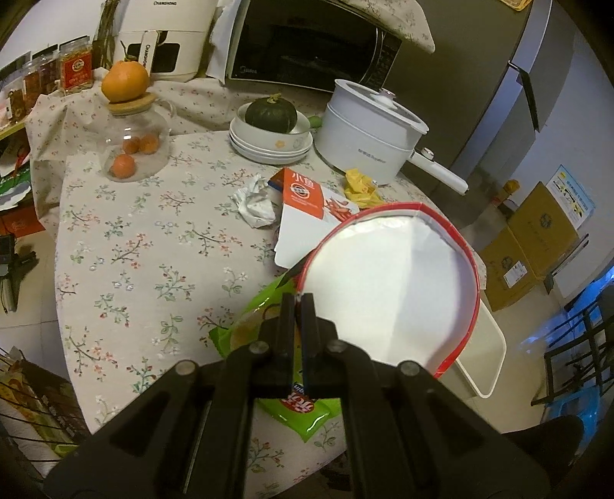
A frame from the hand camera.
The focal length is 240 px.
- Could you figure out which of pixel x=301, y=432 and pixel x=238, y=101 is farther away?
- That's pixel x=238, y=101.
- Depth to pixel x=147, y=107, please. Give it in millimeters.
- Somewhere near 261 mm.
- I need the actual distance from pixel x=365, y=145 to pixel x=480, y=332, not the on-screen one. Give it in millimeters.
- 560 mm
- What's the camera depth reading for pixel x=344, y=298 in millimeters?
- It's 125 mm away.
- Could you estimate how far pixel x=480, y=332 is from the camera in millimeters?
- I'd say 454 mm.
